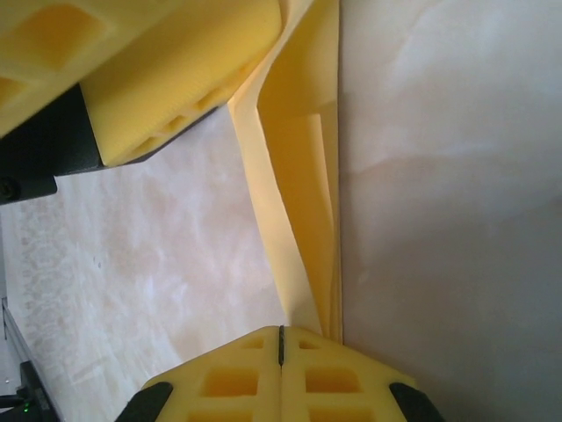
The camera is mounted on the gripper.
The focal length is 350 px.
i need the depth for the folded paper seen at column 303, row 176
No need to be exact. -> I'd say 8 cm.
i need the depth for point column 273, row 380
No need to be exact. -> I'd say 6 cm.
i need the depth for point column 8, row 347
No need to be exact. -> I'd say 56 cm.
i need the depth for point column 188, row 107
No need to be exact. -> I'd say 9 cm.
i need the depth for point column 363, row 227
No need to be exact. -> I'd say 8 cm.
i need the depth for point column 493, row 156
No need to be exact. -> I'd say 6 cm.
